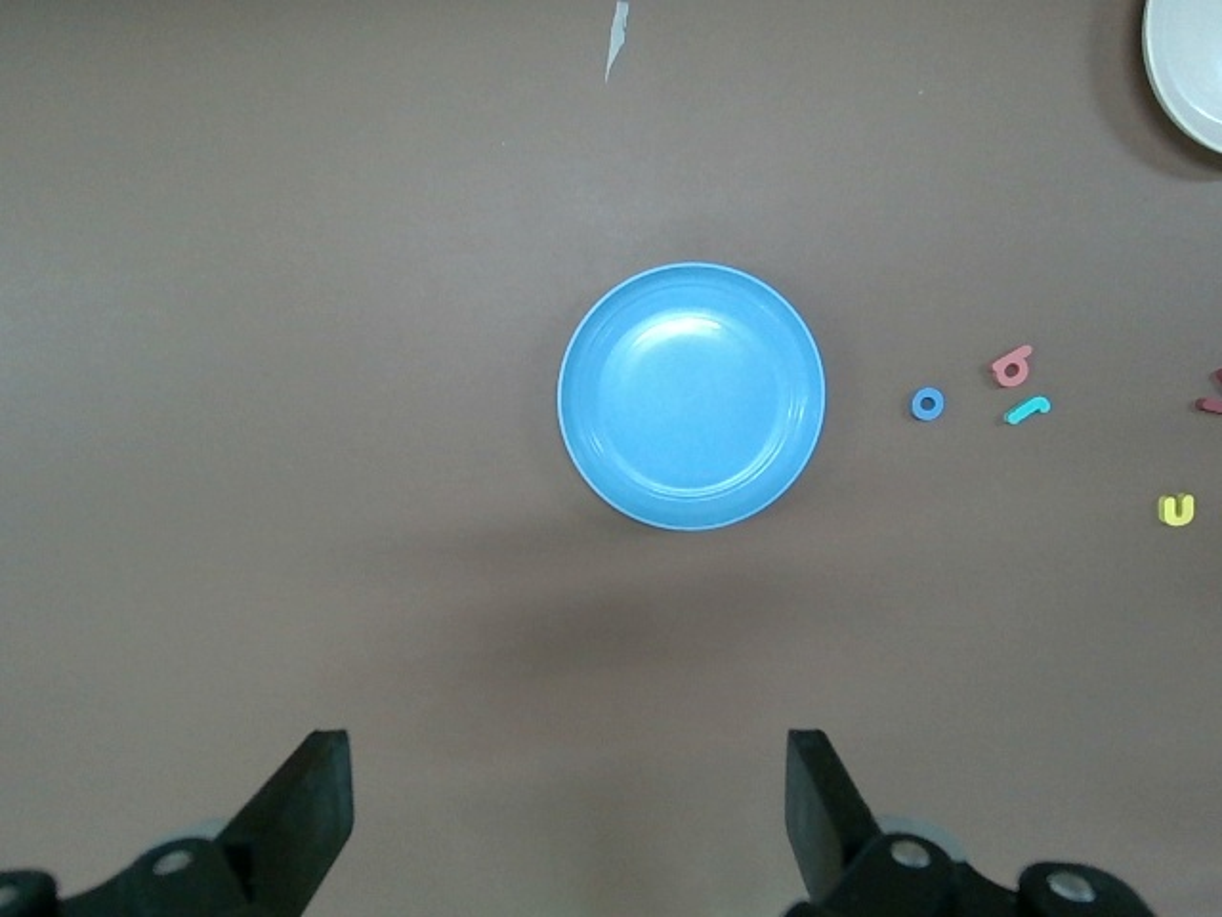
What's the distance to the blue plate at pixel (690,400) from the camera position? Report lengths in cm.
roughly 56.6 centimetres
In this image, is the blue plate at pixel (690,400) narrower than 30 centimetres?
yep
